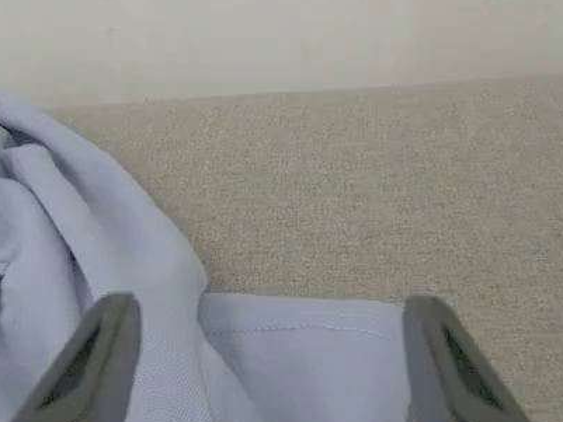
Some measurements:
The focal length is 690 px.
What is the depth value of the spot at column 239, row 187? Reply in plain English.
Close to 33.9 cm.

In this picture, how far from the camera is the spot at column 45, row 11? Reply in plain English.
Maybe 53.7 cm.

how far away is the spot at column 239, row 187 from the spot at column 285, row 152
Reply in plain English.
4.1 cm or so.

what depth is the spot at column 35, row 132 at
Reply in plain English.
About 35.9 cm.

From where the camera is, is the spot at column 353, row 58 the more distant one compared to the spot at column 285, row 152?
Yes.

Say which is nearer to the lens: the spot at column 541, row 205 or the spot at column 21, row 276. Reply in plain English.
Should be the spot at column 21, row 276.

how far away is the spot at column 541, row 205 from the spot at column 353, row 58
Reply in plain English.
My estimate is 27.3 cm.

